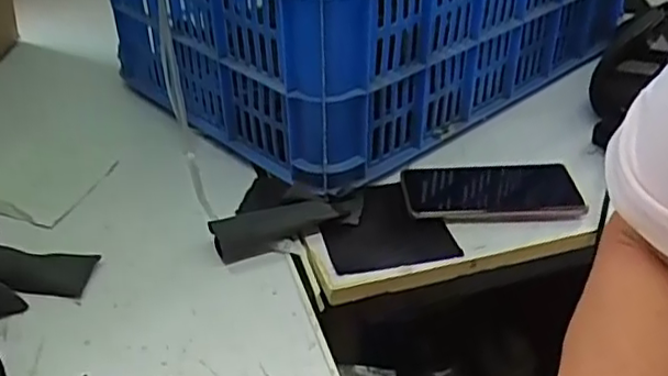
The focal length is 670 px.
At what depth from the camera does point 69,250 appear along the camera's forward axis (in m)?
0.550

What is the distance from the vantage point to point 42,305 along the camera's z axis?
0.518 m

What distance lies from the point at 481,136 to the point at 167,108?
34.6cm

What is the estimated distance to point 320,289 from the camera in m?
0.531

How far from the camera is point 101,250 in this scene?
561 mm

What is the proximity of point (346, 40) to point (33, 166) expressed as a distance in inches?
13.75

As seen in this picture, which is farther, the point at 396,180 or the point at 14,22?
the point at 14,22

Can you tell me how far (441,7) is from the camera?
601 mm

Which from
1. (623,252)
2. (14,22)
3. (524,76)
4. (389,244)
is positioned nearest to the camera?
(623,252)

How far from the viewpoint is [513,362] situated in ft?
2.955

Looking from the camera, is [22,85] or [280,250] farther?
[22,85]

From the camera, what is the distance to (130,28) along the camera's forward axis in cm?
69.1

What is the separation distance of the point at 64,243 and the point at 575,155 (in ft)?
1.591

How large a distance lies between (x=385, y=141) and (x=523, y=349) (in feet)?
1.413

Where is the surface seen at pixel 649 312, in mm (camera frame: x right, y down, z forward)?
(145, 57, 309)

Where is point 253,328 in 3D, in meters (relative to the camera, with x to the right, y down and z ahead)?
(-0.060, 0.104, 0.498)

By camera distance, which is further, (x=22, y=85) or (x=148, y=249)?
(x=22, y=85)

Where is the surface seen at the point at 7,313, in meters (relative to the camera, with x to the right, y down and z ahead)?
(-0.248, 0.096, 0.509)

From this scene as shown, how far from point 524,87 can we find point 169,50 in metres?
0.395

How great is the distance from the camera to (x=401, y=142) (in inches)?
25.54

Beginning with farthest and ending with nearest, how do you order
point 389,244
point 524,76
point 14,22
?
point 14,22 → point 524,76 → point 389,244

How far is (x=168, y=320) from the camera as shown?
50.2 centimetres

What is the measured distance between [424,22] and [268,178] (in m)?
0.200
